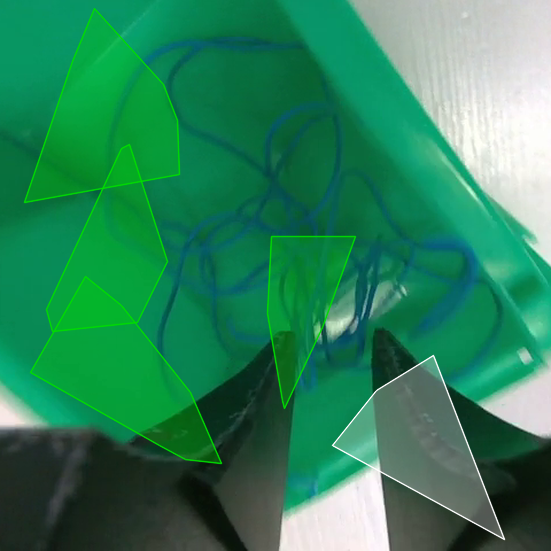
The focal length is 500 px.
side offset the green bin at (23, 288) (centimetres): left by 8
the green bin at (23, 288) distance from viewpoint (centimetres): 13
